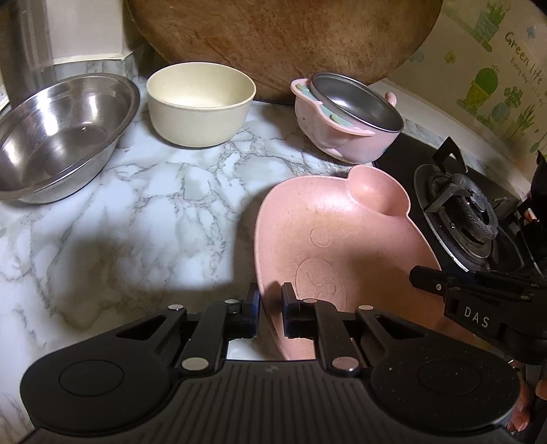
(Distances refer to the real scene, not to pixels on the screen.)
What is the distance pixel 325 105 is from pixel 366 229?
0.13 metres

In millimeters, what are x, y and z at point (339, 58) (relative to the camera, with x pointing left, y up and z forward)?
(-90, 220, 274)

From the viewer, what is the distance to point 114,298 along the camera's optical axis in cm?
15.4

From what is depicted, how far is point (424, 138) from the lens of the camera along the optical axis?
44.5cm

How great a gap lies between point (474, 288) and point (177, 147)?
29.2 centimetres

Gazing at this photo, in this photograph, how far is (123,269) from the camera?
167mm

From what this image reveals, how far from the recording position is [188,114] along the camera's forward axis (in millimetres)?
202

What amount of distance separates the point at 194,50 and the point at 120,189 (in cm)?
19.3

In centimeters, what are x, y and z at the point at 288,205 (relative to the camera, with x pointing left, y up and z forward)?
(-1.4, 1.8, 20.6)

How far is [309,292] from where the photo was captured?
0.19 meters

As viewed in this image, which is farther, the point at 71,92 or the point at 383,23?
the point at 383,23

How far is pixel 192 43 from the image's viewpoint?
0.24 meters

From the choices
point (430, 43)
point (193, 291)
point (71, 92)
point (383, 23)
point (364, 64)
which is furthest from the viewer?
point (430, 43)

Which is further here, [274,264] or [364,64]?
[364,64]

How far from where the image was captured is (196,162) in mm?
242

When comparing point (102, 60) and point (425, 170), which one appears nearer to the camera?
point (102, 60)

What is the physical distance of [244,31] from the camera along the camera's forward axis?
237 mm

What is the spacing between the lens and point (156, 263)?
0.18 m

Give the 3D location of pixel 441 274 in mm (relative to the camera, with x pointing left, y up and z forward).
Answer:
(-132, -37, 164)

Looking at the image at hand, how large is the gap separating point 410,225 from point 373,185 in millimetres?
54

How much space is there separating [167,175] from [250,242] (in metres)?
0.10

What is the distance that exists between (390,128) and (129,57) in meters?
0.35

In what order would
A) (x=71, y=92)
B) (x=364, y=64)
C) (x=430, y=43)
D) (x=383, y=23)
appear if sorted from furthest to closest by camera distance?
(x=430, y=43)
(x=364, y=64)
(x=383, y=23)
(x=71, y=92)
